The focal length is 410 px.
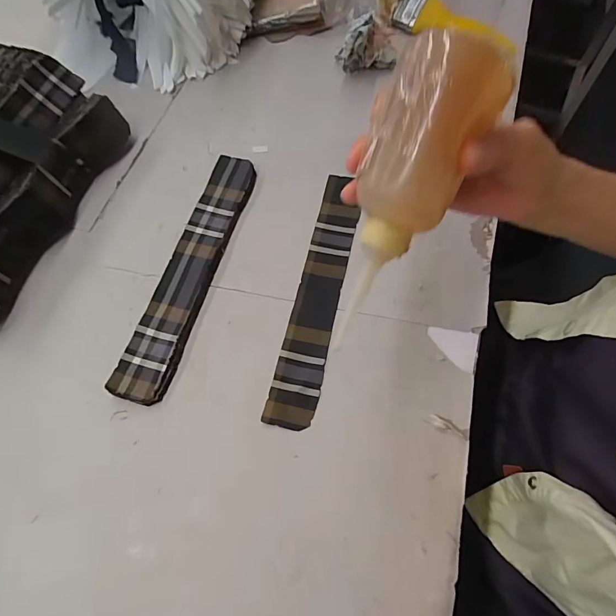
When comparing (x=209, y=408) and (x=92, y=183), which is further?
(x=92, y=183)

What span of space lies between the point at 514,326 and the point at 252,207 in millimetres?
340

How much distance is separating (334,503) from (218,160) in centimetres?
35.5

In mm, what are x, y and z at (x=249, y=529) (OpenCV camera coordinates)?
(-44, 167, 298)

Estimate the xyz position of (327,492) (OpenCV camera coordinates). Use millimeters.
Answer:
(15, 141, 302)

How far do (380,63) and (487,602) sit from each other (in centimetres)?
60.3

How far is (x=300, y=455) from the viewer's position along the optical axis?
31.2 centimetres

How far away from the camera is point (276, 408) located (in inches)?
12.95

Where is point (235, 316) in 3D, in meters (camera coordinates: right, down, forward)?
(-0.067, 0.008, 0.373)

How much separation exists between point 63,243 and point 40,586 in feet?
0.995

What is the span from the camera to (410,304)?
14.32 inches

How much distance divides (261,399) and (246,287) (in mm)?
110

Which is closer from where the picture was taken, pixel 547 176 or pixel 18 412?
pixel 547 176

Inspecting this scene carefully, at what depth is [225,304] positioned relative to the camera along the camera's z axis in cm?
37.8

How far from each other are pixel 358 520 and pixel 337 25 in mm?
576

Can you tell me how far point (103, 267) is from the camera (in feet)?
1.317

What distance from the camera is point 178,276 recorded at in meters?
0.382

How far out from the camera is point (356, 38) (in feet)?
1.540

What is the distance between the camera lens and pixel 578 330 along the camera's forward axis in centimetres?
33.1

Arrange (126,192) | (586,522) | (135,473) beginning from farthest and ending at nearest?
(126,192) → (135,473) → (586,522)

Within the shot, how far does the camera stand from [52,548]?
29.9cm

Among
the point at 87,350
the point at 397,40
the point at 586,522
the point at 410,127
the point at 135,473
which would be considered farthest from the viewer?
the point at 397,40

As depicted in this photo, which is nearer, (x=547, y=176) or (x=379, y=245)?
(x=379, y=245)
